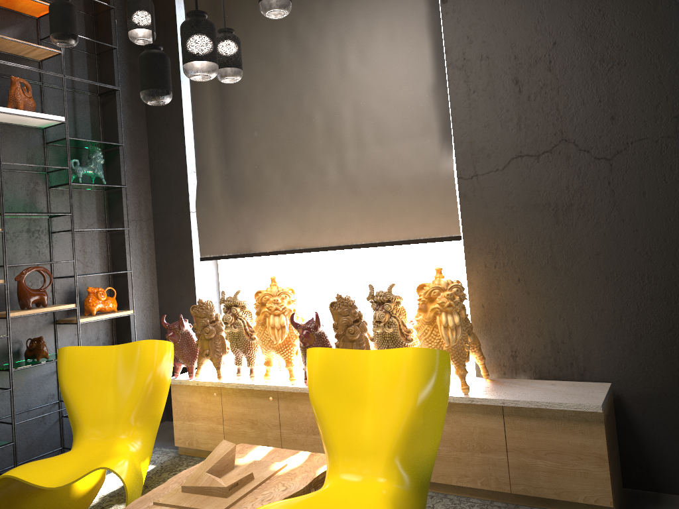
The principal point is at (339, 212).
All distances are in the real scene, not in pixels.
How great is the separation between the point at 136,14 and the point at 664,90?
2.53 metres

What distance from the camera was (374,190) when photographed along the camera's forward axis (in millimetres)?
3899

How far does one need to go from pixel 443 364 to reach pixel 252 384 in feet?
5.22

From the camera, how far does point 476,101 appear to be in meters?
3.34

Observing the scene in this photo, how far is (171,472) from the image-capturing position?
12.1ft

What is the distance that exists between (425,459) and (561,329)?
116cm

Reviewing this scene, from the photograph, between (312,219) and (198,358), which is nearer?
(198,358)

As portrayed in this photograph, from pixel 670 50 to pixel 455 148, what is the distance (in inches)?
51.7

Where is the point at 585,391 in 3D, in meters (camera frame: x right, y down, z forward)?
(1.19, 0.87, 2.84)

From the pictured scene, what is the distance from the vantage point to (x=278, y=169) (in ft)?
14.1

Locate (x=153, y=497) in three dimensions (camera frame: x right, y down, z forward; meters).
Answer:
(-0.81, 1.25, 2.56)

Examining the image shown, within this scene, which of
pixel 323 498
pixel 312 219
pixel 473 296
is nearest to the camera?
pixel 323 498

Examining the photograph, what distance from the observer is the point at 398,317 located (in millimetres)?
3149

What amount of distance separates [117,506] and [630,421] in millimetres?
2757

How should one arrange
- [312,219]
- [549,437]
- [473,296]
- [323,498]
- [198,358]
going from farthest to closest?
[312,219], [198,358], [473,296], [549,437], [323,498]

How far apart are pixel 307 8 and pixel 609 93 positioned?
7.15 ft

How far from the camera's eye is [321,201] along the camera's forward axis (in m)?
4.11

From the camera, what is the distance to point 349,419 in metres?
2.47

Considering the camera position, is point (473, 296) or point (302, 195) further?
point (302, 195)

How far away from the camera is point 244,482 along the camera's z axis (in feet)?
8.42

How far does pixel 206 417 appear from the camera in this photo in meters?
3.84

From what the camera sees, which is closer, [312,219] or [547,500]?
[547,500]

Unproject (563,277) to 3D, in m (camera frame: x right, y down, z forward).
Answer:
(1.18, 0.34, 3.09)
